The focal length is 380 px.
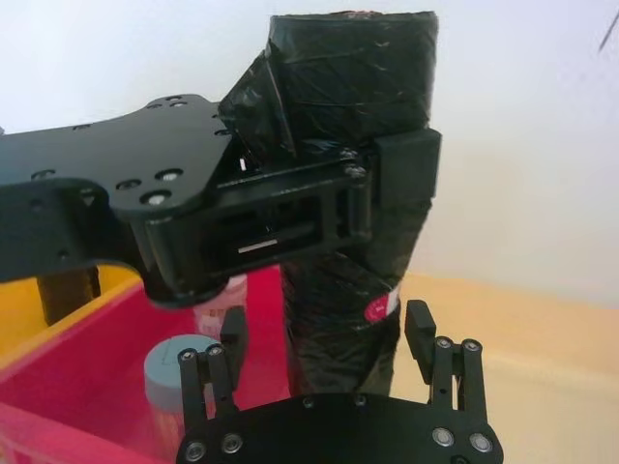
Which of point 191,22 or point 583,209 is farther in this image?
point 191,22

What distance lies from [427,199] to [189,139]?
76 mm

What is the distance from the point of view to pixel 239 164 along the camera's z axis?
0.113 metres

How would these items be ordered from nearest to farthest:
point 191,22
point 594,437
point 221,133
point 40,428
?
point 221,133, point 40,428, point 594,437, point 191,22

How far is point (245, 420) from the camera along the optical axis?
0.302 feet

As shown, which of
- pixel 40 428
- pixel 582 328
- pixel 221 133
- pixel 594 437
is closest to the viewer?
pixel 221 133

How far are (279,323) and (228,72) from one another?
0.944 ft

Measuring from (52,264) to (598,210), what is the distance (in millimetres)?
444

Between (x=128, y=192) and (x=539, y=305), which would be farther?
(x=539, y=305)

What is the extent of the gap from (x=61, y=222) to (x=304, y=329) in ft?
0.264

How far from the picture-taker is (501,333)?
15.46 inches

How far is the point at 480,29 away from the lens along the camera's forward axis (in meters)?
0.339

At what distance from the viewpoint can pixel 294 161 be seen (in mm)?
107

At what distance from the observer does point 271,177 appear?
0.099 meters

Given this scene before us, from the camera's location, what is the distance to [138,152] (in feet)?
0.354

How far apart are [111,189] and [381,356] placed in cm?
10.4

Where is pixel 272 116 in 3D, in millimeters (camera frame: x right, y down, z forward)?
(-11, -34, 111)

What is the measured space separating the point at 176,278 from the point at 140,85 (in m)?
0.468

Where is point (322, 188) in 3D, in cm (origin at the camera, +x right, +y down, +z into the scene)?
(0.3, -1.1, 9.5)

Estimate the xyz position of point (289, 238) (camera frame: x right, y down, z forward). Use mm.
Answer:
(-6, 2, 100)

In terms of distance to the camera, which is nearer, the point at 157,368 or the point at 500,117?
the point at 157,368

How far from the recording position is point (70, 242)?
0.341ft

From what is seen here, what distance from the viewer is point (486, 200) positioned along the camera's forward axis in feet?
1.308
